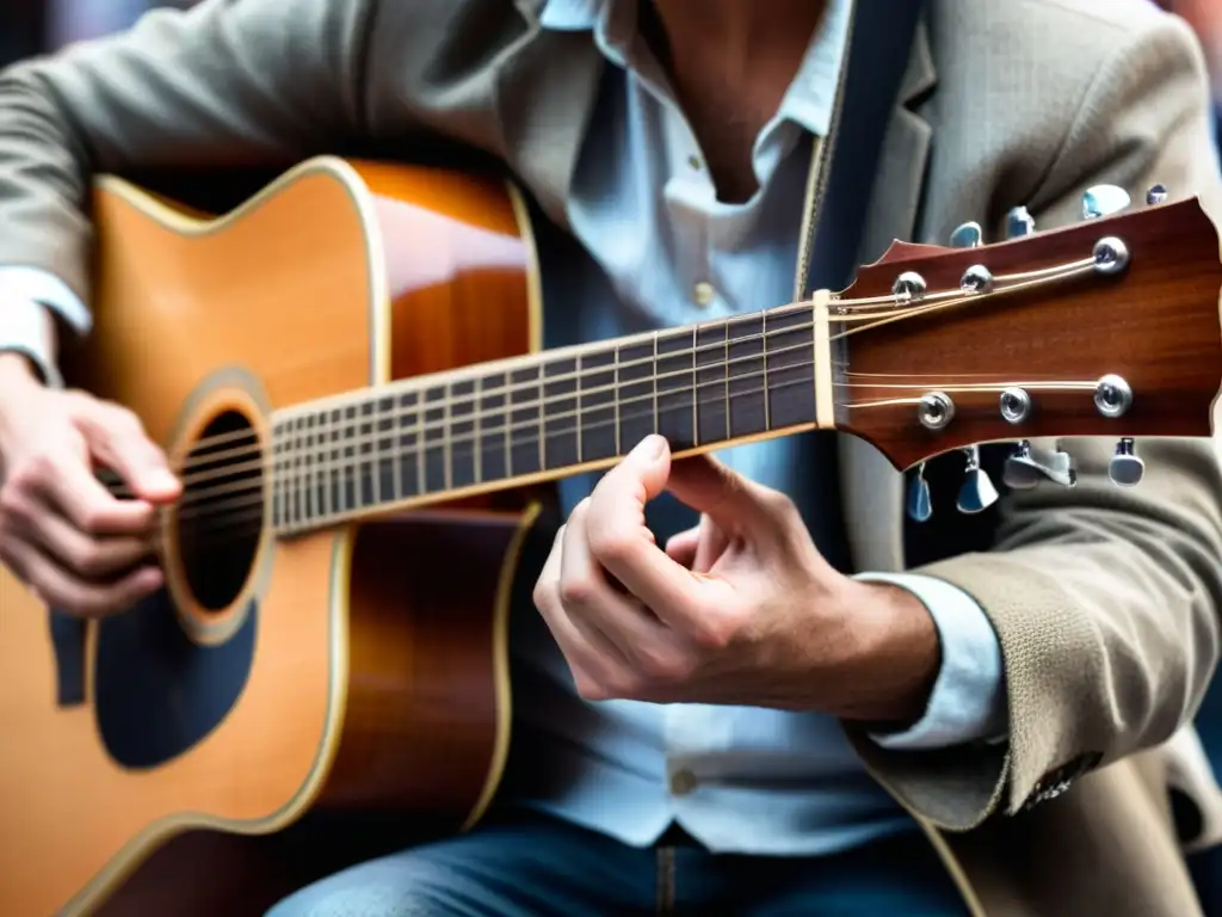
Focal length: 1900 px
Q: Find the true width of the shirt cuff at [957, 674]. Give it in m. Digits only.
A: 0.082
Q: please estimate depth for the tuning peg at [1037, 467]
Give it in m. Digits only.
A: 0.829
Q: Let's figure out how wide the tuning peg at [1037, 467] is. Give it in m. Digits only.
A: 0.016
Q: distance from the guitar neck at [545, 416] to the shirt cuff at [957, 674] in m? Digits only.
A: 0.244
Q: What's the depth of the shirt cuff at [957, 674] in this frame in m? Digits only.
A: 0.939
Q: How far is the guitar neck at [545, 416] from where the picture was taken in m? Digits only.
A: 0.970
